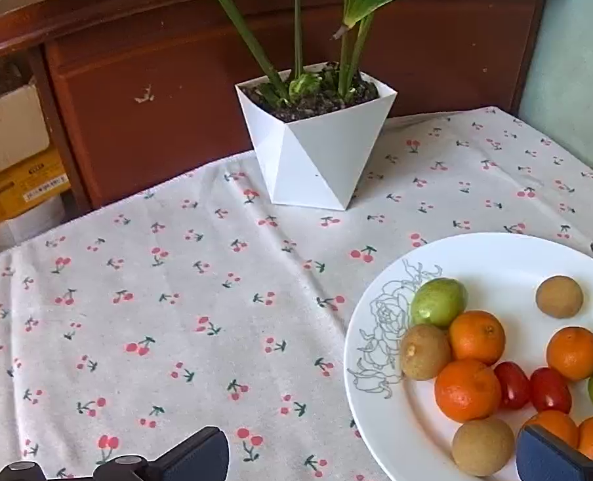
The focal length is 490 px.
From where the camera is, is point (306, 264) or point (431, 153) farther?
point (431, 153)

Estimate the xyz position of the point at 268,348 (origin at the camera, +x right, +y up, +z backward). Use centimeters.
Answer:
(-1.6, -6.1, -27.3)

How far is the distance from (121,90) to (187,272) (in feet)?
0.473

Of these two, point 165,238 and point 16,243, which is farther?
point 16,243

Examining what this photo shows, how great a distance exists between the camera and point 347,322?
0.926ft

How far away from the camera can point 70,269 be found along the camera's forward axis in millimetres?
331

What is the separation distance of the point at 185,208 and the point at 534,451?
12.46 inches

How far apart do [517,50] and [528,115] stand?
88 millimetres

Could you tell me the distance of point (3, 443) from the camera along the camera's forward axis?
228mm

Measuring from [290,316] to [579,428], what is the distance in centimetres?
17.3

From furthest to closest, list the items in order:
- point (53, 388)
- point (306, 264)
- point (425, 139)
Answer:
point (425, 139)
point (306, 264)
point (53, 388)

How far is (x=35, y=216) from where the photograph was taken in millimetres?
496

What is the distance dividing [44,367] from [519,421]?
276mm

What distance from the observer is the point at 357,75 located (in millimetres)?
353

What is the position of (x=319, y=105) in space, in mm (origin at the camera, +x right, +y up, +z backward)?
(13, 89, -316)

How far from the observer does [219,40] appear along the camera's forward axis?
13.33 inches

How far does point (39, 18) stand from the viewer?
0.858 feet

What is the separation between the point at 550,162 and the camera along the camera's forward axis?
39.9 cm

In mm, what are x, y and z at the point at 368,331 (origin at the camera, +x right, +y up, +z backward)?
(39, -49, -260)

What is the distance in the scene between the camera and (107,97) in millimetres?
332

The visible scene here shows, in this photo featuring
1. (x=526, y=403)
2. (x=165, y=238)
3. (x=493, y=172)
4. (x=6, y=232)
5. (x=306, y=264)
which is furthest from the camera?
(x=6, y=232)

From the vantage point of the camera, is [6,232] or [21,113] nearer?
[21,113]

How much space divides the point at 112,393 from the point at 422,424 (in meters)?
0.171
